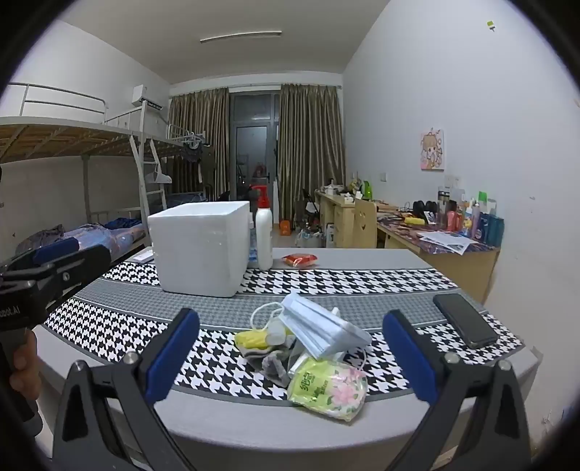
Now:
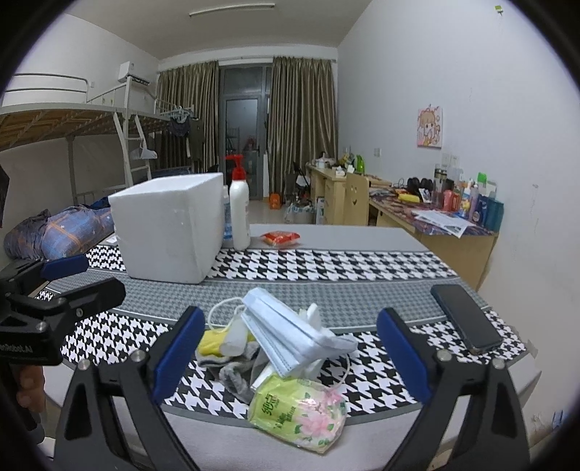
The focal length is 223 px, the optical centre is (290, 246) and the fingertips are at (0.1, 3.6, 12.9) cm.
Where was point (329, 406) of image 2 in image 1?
[353, 381]
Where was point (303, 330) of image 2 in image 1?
[333, 320]
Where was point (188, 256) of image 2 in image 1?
[224, 273]
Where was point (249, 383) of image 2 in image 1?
[287, 369]
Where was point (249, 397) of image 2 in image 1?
[286, 381]
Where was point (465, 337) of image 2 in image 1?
[464, 335]
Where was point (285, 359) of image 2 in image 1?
[319, 344]
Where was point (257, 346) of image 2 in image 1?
[294, 338]
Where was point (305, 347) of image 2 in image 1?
[335, 333]
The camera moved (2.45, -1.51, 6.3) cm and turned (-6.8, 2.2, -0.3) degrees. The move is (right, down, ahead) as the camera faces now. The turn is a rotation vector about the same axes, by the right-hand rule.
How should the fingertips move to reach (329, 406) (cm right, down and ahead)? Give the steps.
In image 1: (353, 381)
Lens distortion: too large to triangulate
Depth ≈ 13.7 cm
Right of the camera ≈ 3.0 cm
Down from the camera ≈ 12.3 cm
Offset = (right, down, depth) - fingertips = (3.0, 12.3, 13.7) - (0.1, 3.6, 12.9) = (2.9, 8.7, 0.8) cm
Between the fingers? no
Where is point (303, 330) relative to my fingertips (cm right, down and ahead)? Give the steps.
In image 1: (333, 320)
Lens distortion: small
With the camera's turn undone = (333, 320) rotated by (6.8, -2.2, 0.3) degrees = (323, 291)
Parallax in y = 291 - 330 = -39 px
Pixels from centre = 291 - 246 = 45 px
Depth = (focal length * move down - pixels from centre * move ahead) / parallax = (223 * (-1.51) - 45 * 6.3) / (-39) = (-336.73 - 283.5) / (-39) = -620.23 / (-39) = 15.9 cm
Right of the camera ≈ 1.0 cm
Down from the camera ≈ 6.3 cm
Offset = (right, down, depth) - fingertips = (1.0, 6.3, 15.9) - (0.1, 3.6, 12.9) = (0.9, 2.7, 3.0) cm
Between the fingers? no
